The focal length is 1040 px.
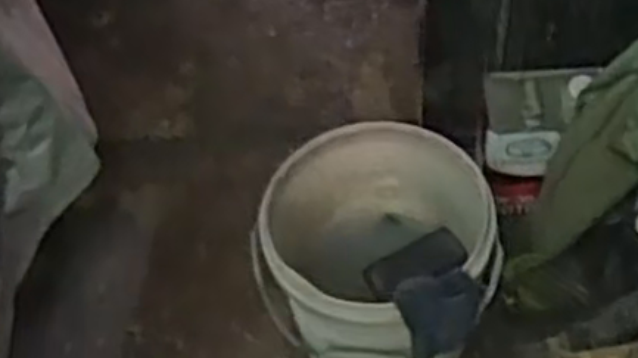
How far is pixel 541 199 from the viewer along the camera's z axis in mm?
1504

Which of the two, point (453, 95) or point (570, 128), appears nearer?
point (570, 128)

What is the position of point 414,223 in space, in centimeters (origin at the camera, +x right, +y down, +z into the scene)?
(13.7, 6.3, 148.7)

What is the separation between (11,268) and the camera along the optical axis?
1.429 meters

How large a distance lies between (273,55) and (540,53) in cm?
51.4

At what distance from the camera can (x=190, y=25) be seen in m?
1.811

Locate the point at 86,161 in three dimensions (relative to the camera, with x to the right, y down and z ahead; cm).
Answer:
(-32.9, -2.5, 146.9)

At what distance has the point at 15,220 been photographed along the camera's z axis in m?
1.401

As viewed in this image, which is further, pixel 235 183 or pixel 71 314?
pixel 235 183

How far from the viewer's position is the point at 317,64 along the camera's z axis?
180.2cm

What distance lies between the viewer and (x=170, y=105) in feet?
5.822

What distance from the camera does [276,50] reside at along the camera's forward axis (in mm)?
1805

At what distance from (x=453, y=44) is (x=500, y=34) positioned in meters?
0.067

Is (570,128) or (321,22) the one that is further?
(321,22)

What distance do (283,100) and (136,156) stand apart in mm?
266

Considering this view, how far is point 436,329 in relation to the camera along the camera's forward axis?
48.64 inches

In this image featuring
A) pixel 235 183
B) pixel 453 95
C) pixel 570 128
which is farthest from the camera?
pixel 235 183

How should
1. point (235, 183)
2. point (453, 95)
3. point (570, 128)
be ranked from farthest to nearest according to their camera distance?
point (235, 183)
point (453, 95)
point (570, 128)

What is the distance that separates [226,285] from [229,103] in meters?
0.313

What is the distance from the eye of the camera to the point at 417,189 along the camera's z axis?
144.2 cm

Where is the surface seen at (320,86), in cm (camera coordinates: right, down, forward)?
(0.2, -15.4, 172.0)

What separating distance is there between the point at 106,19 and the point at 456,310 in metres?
0.884

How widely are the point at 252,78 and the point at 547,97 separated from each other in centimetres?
54.0
